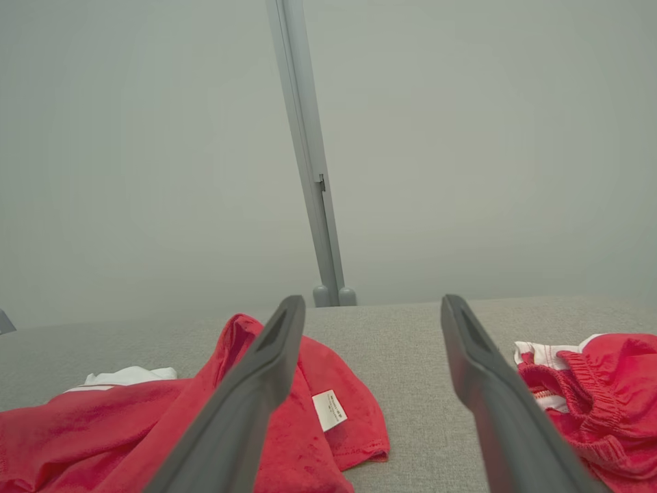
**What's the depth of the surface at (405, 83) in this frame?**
61.5 cm

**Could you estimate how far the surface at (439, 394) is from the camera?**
29.3 cm

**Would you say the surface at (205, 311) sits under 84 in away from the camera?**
yes

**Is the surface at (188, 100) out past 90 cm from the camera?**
no

